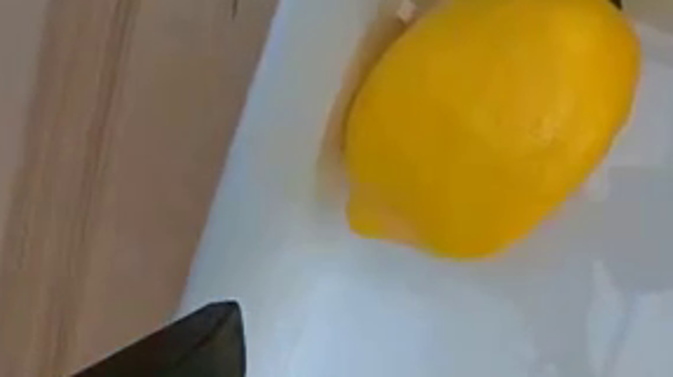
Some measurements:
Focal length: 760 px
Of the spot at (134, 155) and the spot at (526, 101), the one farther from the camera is the spot at (134, 155).
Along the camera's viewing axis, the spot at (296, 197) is 16.9 centimetres out.
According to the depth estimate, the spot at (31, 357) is 22.3 centimetres from the camera.
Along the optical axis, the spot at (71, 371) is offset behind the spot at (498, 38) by 8.1 centimetres.
